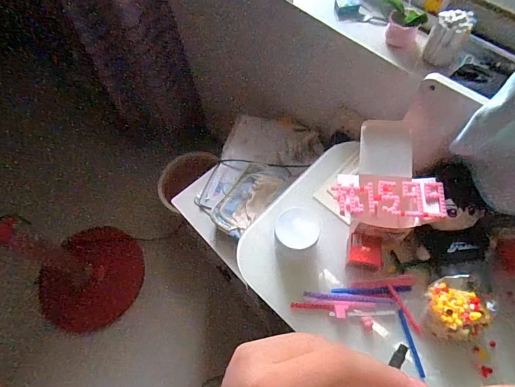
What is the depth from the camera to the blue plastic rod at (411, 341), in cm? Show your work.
Edges: (399, 310), (423, 380)
Physical size parallel to the image plane ~ 12.0 cm
Size in pixels = sqrt((423 - 399)**2 + (380 - 310)**2) = 74 px
Focal length ~ 340 px
Depth = focal length * physical size / size in pixels = 340 * 12.0 / 74 = 55.1 cm
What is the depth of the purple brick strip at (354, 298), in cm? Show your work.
Edges: (302, 295), (393, 300)
Physical size parallel to the image plane ~ 15.6 cm
Size in pixels = sqrt((393 - 302)**2 + (300 - 295)**2) = 91 px
Depth = focal length * physical size / size in pixels = 340 * 15.6 / 91 = 58.3 cm
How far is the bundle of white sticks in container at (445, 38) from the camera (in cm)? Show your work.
Edges: (461, 10), (432, 66)
Physical size parallel to the image plane ~ 10.6 cm
Size in pixels = sqrt((461 - 432)**2 + (66 - 10)**2) = 63 px
Depth = focal length * physical size / size in pixels = 340 * 10.6 / 63 = 57.2 cm
